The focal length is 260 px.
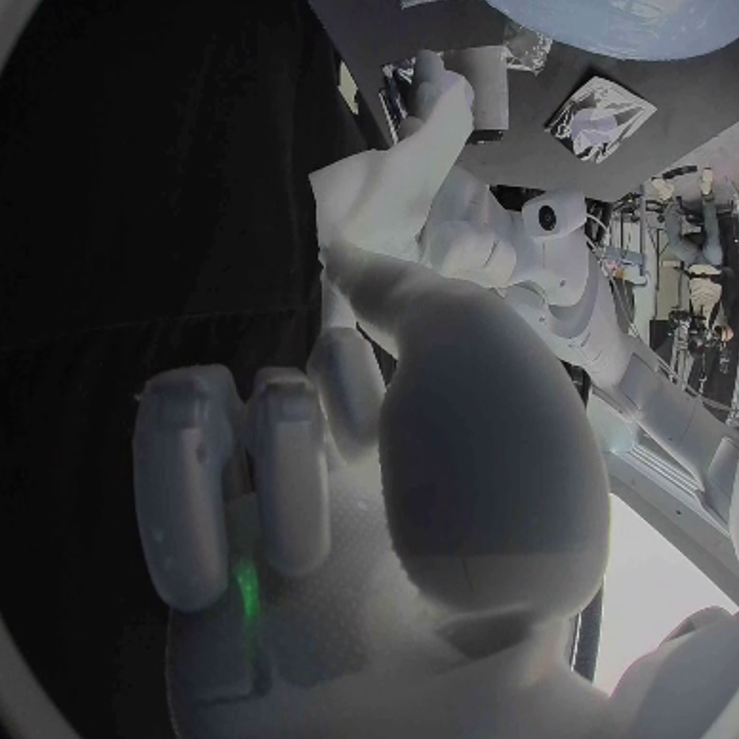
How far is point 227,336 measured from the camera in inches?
20.10

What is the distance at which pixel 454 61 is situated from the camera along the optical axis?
0.23m

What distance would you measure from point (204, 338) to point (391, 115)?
487mm

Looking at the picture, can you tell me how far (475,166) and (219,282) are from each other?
62.0 centimetres

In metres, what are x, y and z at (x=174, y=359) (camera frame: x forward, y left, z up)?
(0.389, 0.356, 0.008)

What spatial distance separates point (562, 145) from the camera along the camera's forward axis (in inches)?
12.99

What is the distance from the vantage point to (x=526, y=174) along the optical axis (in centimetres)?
46.9

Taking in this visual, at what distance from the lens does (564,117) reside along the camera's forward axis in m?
0.26

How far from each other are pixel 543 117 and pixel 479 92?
134mm

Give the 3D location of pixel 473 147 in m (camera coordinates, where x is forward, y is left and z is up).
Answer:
(0.430, -0.217, 0.376)

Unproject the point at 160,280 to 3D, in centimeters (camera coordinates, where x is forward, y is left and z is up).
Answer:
(34.3, 36.0, 11.2)

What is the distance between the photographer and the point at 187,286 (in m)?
0.40

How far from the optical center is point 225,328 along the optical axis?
0.50m

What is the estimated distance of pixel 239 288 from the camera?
0.53m

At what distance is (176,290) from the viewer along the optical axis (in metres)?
0.38
